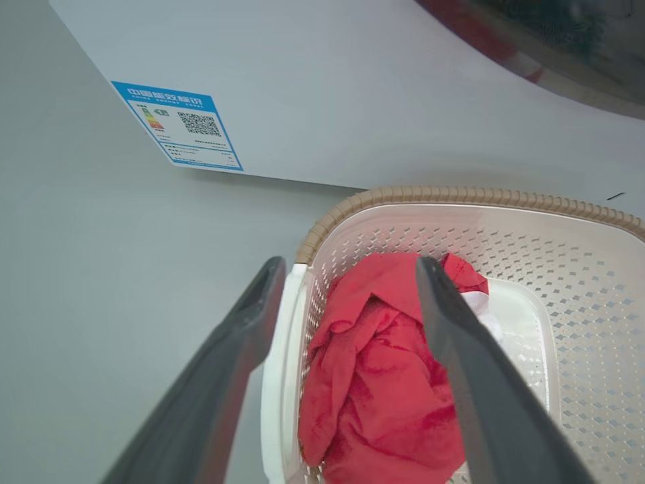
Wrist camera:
the spot at pixel x=443, y=393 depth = 0.210 m.
line length the spot at pixel x=612, y=298 to the spot at pixel x=359, y=68 = 0.280 m.
depth reading for the spot at pixel x=379, y=134 = 0.249 m.
